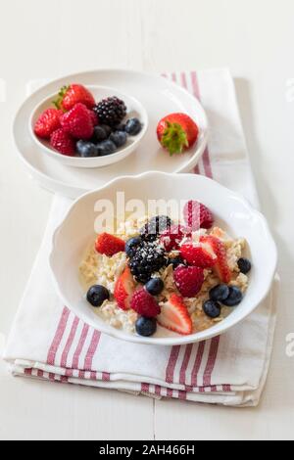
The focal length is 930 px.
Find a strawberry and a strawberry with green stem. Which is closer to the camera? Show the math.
Strawberry: pixel (220, 257), depth ~ 72.6 cm
Strawberry with green stem: pixel (177, 132), depth ~ 87.3 cm
Depths: 72.6 < 87.3
Closer: strawberry
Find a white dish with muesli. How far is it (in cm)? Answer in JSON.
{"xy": [166, 262], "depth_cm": 72.5}
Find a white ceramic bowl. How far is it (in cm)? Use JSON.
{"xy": [164, 190], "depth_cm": 80.6}
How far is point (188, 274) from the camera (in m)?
0.706
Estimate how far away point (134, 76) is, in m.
0.968
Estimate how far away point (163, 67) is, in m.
1.031
